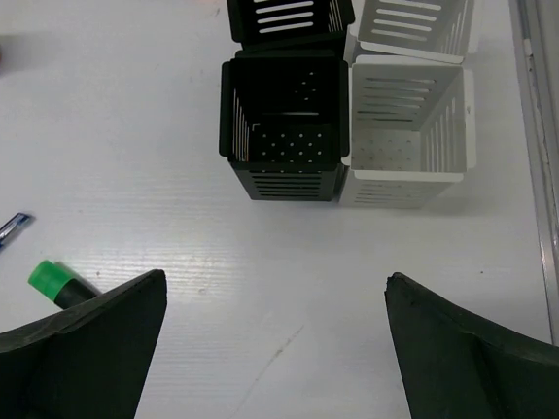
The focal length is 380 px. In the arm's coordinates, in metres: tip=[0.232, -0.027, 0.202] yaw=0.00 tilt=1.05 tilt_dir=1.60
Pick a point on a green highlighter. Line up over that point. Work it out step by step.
Green highlighter: at (57, 284)
Where the gripper would land: (298, 290)
Error right in the picture: about -0.212 m
Error up in the picture: about 0.005 m
Picture right, in the arm's axes = (cos(yaw), sin(yaw)) = (cos(0.00), sin(0.00)) = (1.000, 0.000)
Picture up, in the arm's axes = (-sin(yaw), cos(yaw)) = (0.000, 1.000)
Move = error right * picture right + error up * picture up = -0.212 * (1.000, 0.000) + 0.005 * (0.000, 1.000) = (-0.212, 0.005) m
Goal = tip + move = (0.232, -0.027) + (-0.212, 0.005) = (0.020, -0.022) m
Length of the move = sqrt((-0.212)^2 + 0.005^2) = 0.212 m
Lined up already (within 0.02 m)? 0.212 >= 0.02, so no
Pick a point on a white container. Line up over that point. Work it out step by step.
White container: at (431, 29)
Where the gripper would land: (298, 290)
Error right in the picture: about 0.121 m
Error up in the picture: about 0.227 m
Picture right, in the arm's axes = (cos(yaw), sin(yaw)) = (cos(0.00), sin(0.00)) = (1.000, 0.000)
Picture up, in the arm's axes = (-sin(yaw), cos(yaw)) = (0.000, 1.000)
Move = error right * picture right + error up * picture up = 0.121 * (1.000, 0.000) + 0.227 * (0.000, 1.000) = (0.121, 0.227) m
Goal = tip + move = (0.232, -0.027) + (0.121, 0.227) = (0.353, 0.200) m
Length of the move = sqrt(0.121^2 + 0.227^2) = 0.257 m
Lined up already (within 0.02 m)? 0.257 >= 0.02, so no
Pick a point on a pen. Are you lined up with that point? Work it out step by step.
Pen: at (3, 235)
Where the gripper would land: (298, 290)
Error right in the picture: about -0.277 m
Error up in the picture: about 0.050 m
Picture right, in the arm's axes = (cos(yaw), sin(yaw)) = (cos(0.00), sin(0.00)) = (1.000, 0.000)
Picture up, in the arm's axes = (-sin(yaw), cos(yaw)) = (0.000, 1.000)
Move = error right * picture right + error up * picture up = -0.277 * (1.000, 0.000) + 0.050 * (0.000, 1.000) = (-0.277, 0.050) m
Goal = tip + move = (0.232, -0.027) + (-0.277, 0.050) = (-0.045, 0.023) m
Length of the move = sqrt((-0.277)^2 + 0.050^2) = 0.281 m
Lined up (within 0.02 m)? 0.281 >= 0.02, so no
